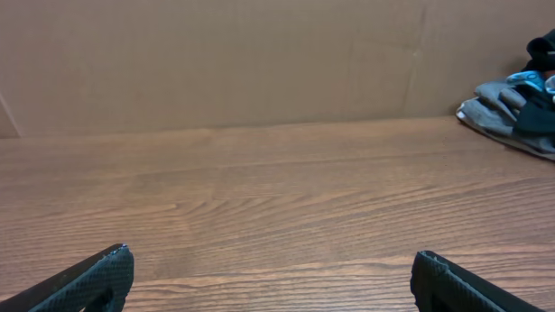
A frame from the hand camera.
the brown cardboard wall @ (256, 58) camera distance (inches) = 22.2
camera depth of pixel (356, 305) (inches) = 10.4
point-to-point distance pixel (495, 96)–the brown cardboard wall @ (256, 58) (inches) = 18.5
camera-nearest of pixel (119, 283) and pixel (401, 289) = pixel (119, 283)
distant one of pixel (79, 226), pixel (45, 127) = pixel (45, 127)
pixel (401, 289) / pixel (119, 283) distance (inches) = 10.6
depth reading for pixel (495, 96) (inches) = 22.4
